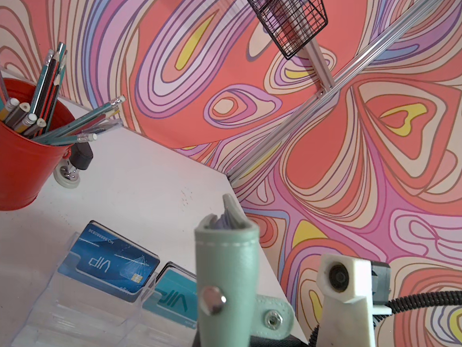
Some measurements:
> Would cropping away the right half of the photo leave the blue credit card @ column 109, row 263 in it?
yes
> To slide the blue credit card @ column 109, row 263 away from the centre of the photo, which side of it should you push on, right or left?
right
